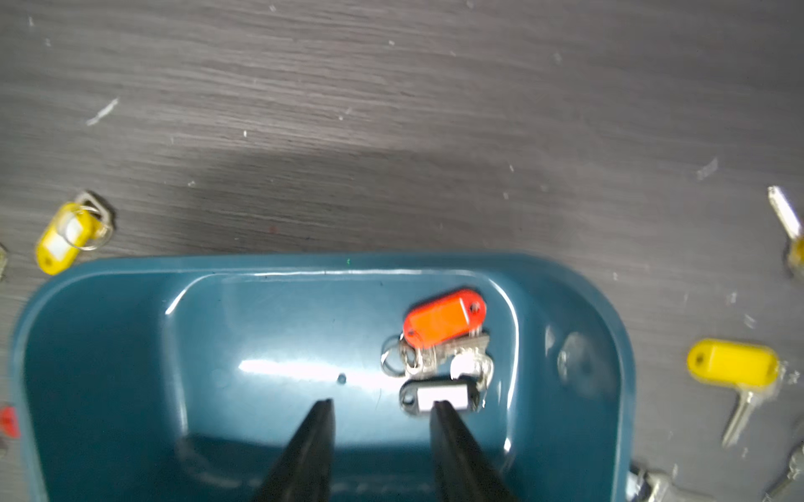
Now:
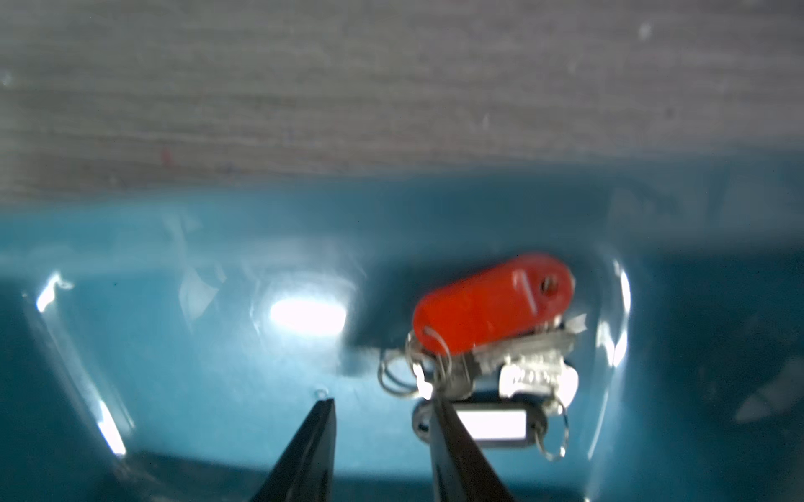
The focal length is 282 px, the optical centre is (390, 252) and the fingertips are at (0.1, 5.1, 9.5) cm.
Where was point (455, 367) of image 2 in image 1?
[426, 357]
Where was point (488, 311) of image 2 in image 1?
[443, 319]
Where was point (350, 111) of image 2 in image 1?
[376, 215]
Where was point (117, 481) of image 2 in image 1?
[175, 458]
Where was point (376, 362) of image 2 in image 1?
[378, 355]
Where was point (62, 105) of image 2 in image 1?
[219, 198]
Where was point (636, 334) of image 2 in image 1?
[519, 335]
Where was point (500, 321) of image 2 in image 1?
[450, 329]
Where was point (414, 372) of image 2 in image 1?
[402, 361]
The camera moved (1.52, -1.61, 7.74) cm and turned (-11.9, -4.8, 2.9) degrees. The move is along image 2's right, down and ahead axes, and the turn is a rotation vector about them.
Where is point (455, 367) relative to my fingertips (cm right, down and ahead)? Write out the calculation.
In image 1: (426, 357)
Lens distortion: small
Corrected for the turn = (426, 357) rotated by (11.9, 4.8, -2.9) degrees = (452, 293)
Shift in y = 293 - 367 = -74 px
Pixels from centre = 293 - 252 = 41 px
Depth = (focal length * move down - pixels from centre * move ahead) / shift = (282 * (-1.61) - 41 * 7.74) / (-74) = (-454.02 - 317.34) / (-74) = -771.36 / (-74) = 10.4 cm
Right of the camera: about 2.4 cm
Down from the camera: about 4.0 cm
Offset = (right, down, depth) - fingertips = (2.4, 4.0, 10.4) - (0.1, 5.1, 9.5) = (2.3, -1.1, 0.9) cm
Between the fingers? maybe
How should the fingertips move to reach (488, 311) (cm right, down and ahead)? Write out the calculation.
In image 1: (443, 319)
Lens distortion: small, but non-square pixels can throw off triangulation
Estimated depth: about 8.6 cm
Right of the camera = (x - centre x) * depth / focal length = (488 - 390) * 8.6 / 282 = 3.0 cm
Down from the camera = (y - centre y) * depth / focal length = (311 - 252) * 8.6 / 282 = 1.8 cm
Offset = (right, down, depth) - fingertips = (3.0, 1.8, 8.6) - (0.1, 5.1, 9.5) = (2.9, -3.3, -0.9) cm
Between the fingers? no
